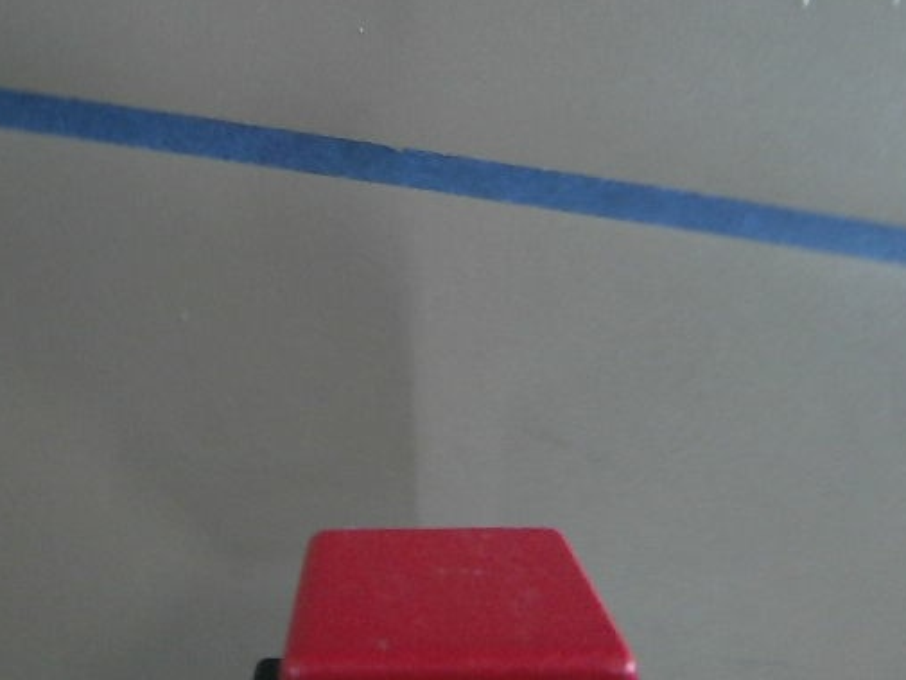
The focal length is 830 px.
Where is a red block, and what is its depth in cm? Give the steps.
Position in the image: (476, 603)
Edge pixels: (296, 603), (601, 603)
Size in the image = 601 − 296 = 305 px
True size ≈ 5.0 cm
Distance from the camera = focal length × true size ÷ size in the image = 830 × 5.0 ÷ 305 = 13.6 cm
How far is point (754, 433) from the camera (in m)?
0.223
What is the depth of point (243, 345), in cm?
21.1
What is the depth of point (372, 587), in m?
0.141
